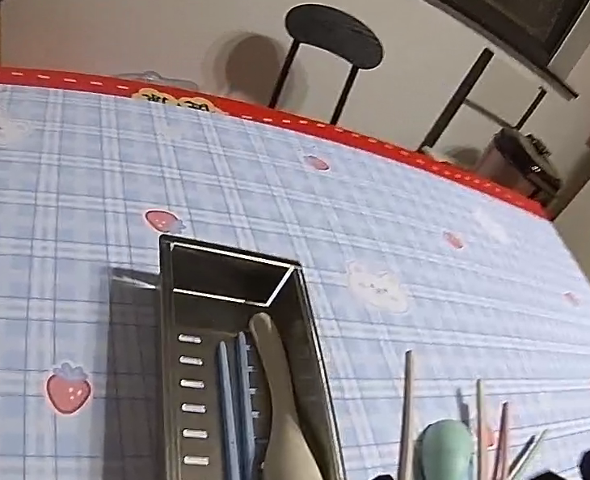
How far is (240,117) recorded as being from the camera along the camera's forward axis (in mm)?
544

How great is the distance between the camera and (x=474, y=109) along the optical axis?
1677mm

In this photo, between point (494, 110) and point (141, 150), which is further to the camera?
point (494, 110)

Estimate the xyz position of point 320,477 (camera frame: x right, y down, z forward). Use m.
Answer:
(0.018, 0.119, 0.236)

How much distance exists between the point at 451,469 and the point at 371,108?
1.395 meters

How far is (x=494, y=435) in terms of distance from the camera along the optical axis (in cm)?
38.0

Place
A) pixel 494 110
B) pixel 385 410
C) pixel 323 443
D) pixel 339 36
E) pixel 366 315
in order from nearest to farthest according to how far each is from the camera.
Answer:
1. pixel 323 443
2. pixel 385 410
3. pixel 366 315
4. pixel 339 36
5. pixel 494 110

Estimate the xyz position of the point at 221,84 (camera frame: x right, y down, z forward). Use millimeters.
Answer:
(-182, -437, 1343)

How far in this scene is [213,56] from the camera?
1270mm

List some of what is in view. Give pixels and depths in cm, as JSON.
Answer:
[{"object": "beige spoon", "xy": [287, 449], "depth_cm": 24.7}, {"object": "green spoon", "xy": [444, 465], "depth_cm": 30.3}, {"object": "steel utensil tray", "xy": [315, 344], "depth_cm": 29.0}]

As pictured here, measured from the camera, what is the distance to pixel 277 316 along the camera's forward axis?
0.329 m

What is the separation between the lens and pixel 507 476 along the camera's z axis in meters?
0.349

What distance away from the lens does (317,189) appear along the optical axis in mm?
501

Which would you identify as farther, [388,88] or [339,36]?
[388,88]

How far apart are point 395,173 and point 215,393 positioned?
1.403 ft

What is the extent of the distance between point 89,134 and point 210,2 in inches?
35.80

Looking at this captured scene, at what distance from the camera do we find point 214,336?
1.018 ft

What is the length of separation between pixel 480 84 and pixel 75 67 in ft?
4.191
